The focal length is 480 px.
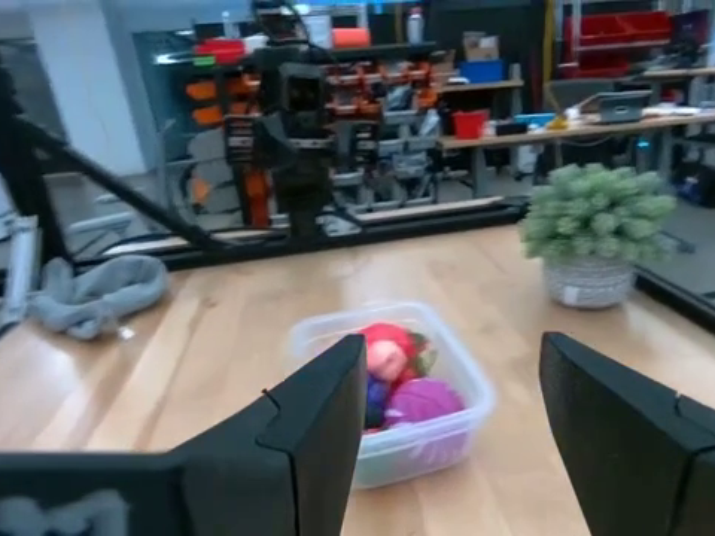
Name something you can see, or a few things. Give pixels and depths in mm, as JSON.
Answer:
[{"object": "tupperware", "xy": [401, 390], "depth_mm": 310}]

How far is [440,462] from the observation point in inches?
10.91

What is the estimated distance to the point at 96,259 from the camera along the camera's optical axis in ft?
2.14

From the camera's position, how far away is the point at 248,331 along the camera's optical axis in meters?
0.46

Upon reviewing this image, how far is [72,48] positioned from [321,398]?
4.55 meters

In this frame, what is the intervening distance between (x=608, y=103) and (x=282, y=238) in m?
2.34

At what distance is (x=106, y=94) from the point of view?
152.57 inches

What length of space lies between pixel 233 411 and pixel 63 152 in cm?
52.4

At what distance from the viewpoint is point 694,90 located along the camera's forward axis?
112.38 inches

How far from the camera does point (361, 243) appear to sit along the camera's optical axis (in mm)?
656

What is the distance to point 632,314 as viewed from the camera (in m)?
0.40

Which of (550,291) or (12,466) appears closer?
(12,466)

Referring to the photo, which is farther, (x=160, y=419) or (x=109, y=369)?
(x=109, y=369)

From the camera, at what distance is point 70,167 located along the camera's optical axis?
0.70 m

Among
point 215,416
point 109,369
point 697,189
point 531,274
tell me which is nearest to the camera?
point 215,416

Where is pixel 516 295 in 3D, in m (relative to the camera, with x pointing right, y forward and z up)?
(0.155, 0.457, -0.027)

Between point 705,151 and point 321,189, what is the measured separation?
365.2 centimetres

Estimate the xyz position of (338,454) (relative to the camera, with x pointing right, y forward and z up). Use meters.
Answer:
(-0.003, 0.080, -0.031)
